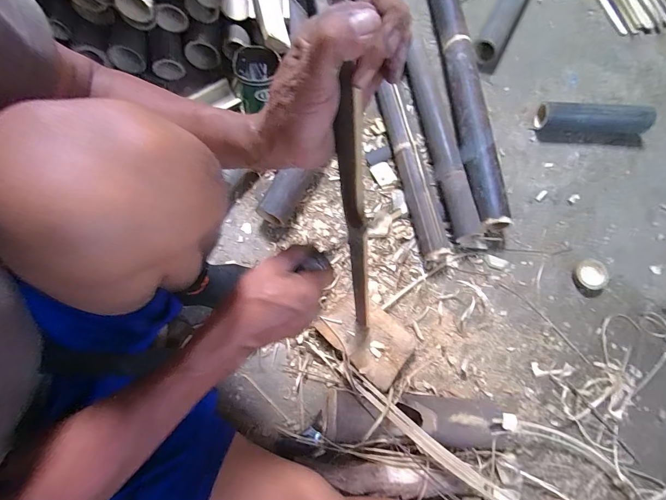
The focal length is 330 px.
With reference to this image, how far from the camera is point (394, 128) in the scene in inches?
29.13

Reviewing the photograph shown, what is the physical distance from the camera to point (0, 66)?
0.23m

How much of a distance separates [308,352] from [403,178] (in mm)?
415

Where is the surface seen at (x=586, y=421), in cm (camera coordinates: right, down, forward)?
(47.0, 31.7, 59.8)

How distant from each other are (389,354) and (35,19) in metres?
0.59

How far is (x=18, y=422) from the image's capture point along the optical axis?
26.5cm

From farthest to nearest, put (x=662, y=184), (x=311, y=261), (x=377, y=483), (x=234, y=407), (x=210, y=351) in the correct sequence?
1. (x=662, y=184)
2. (x=234, y=407)
3. (x=377, y=483)
4. (x=311, y=261)
5. (x=210, y=351)

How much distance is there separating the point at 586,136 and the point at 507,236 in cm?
31.6

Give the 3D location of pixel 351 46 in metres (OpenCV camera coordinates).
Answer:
(0.011, -0.122, 0.202)

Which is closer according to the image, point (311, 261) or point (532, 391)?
point (311, 261)

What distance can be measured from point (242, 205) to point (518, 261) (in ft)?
1.96

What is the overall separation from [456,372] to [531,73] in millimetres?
741

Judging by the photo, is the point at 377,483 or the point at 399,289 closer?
the point at 377,483

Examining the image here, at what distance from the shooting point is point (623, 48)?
842 millimetres

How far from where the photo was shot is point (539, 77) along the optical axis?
2.691ft

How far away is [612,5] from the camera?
89.3 centimetres

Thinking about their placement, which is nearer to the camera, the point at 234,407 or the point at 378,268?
the point at 234,407

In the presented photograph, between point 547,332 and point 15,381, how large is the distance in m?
0.78

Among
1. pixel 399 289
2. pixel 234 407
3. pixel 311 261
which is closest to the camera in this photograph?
pixel 311 261

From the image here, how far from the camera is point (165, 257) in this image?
0.721ft

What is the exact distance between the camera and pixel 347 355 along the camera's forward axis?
593 mm

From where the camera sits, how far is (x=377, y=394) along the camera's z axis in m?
0.56

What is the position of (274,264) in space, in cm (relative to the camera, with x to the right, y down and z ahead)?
(-5.7, 1.4, 32.1)
